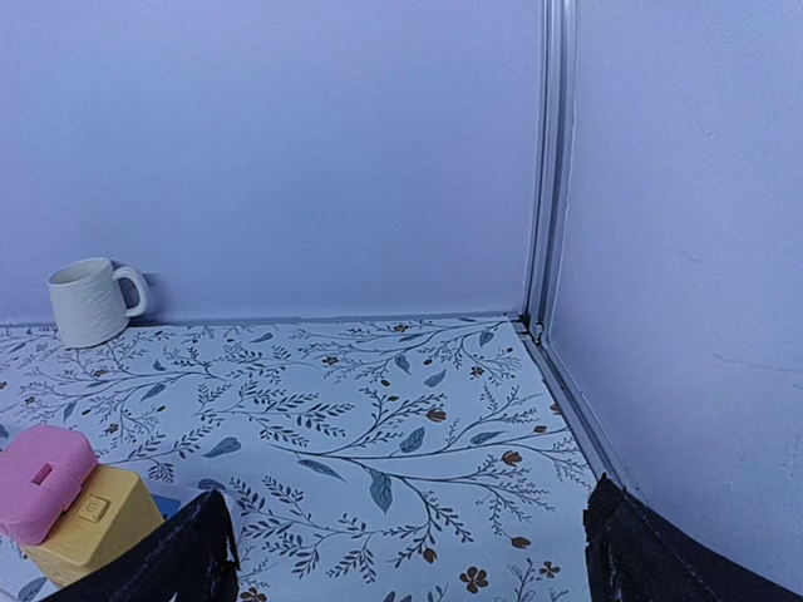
how far is the yellow block at (104, 524) off the gripper centerline, left or right? left: 130 millimeters
Along the approach direction, how far must the gripper still advance to reach the yellow block at (104, 524)? 20 millimeters
Looking through the wrist camera, do I go up or down to face the yellow block at (104, 524) head-on? down
